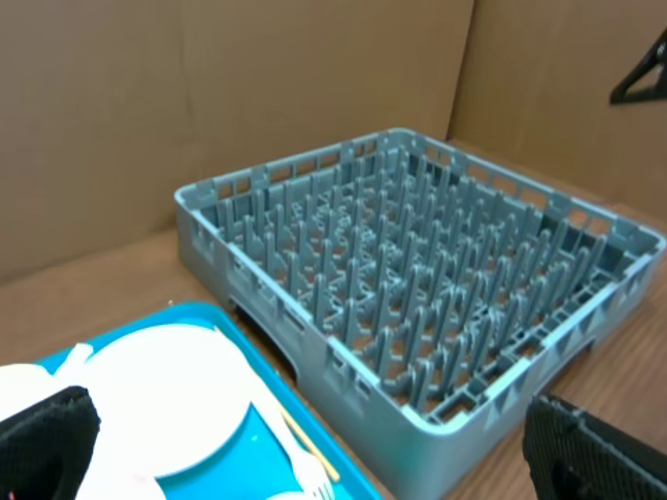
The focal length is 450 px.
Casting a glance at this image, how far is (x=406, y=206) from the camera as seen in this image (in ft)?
2.525

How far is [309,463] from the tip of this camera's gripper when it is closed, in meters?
0.362

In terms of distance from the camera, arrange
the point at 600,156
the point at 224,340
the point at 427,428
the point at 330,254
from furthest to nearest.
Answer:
the point at 600,156 > the point at 330,254 > the point at 224,340 > the point at 427,428

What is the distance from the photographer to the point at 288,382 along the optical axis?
19.88 inches

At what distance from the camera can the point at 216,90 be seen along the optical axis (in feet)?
2.211

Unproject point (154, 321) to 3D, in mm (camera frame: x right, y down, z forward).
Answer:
(-220, 88, 543)

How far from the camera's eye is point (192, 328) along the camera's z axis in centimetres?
52.6

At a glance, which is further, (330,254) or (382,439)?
(330,254)

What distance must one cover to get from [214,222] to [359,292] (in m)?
0.250

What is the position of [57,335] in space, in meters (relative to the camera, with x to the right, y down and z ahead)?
(-0.337, 0.104, 0.531)

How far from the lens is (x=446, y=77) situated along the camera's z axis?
1006mm

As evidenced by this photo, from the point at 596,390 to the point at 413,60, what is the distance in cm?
68.0

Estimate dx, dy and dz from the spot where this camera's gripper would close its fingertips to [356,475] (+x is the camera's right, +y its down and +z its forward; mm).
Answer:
(26, 171, 313)

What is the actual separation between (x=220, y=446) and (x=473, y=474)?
24.2 cm

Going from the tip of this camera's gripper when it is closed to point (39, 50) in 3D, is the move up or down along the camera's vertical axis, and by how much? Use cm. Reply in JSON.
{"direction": "up", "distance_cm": 26.7}

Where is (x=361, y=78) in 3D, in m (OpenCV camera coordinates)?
(0.052, -0.321, 0.849)

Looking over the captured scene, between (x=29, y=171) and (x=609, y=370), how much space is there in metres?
0.764

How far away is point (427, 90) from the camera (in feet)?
3.242

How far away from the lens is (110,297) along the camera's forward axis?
0.593 meters

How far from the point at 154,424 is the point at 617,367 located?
0.538m

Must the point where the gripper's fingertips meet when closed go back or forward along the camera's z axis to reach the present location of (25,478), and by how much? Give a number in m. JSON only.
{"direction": "back", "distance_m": 0.024}

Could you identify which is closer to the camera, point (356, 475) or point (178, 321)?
point (356, 475)

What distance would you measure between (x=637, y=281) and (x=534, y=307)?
5.08 inches

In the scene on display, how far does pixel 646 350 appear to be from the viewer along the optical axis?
0.588 metres

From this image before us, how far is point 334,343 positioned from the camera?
42.4 cm

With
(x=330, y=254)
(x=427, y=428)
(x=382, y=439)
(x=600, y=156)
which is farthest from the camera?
(x=600, y=156)

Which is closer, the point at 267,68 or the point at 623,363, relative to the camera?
the point at 623,363
